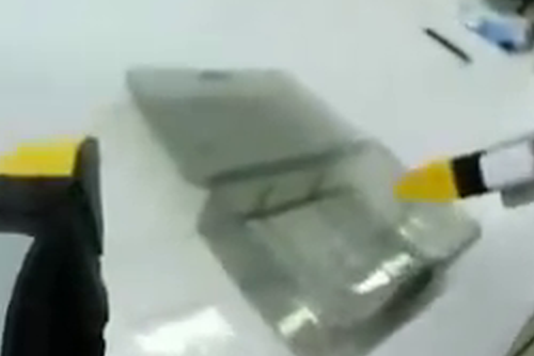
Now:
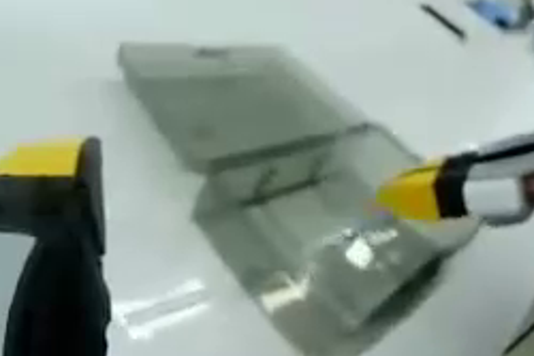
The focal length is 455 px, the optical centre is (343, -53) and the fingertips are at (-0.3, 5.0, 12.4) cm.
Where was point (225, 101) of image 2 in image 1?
[228, 121]
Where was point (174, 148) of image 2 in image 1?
[178, 165]
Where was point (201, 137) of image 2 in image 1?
[205, 154]
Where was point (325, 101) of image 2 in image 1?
[326, 120]
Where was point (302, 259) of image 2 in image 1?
[302, 268]
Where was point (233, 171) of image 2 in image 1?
[236, 186]
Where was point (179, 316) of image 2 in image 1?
[181, 319]
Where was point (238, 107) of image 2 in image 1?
[240, 126]
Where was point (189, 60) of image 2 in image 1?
[193, 83]
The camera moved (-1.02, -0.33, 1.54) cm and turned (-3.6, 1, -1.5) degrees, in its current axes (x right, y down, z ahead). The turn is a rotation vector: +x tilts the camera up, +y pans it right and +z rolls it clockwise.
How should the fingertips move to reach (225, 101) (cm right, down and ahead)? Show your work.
Same point in image 1: (228, 121)
Lens distortion: too large to triangulate
Estimated depth ≈ 31.2 cm
Right of the camera ≈ -8.7 cm
Down from the camera ≈ 11.3 cm
Offset = (right, down, depth) - fingertips = (-8.7, 11.3, 31.2) - (-0.3, 5.0, 12.4) = (-8.4, 6.3, 18.8) cm
If I closed now, would that point be between the fingertips? no
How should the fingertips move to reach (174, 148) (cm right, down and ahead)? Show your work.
Same point in image 1: (178, 165)
Lens distortion: too large to triangulate
Estimated depth ≈ 22.5 cm
Right of the camera ≈ -9.5 cm
Down from the camera ≈ 11.3 cm
Offset = (right, down, depth) - fingertips = (-9.5, 11.3, 22.5) - (-0.3, 5.0, 12.4) = (-9.2, 6.3, 10.1) cm
If I closed now, would that point be between the fingertips? no
